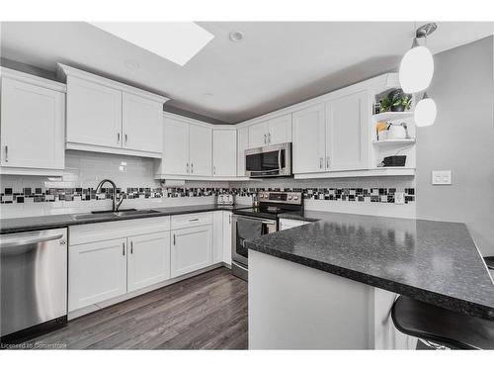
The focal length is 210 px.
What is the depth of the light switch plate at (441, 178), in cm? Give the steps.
Opposite edges: (431, 177), (452, 177)
Actual span ≈ 17.7 cm
Span in pixels = 452 - 431 = 21 px
Distance from the camera = focal length · actual span / span in pixels = 210 · 17.7 / 21 = 177.0 cm
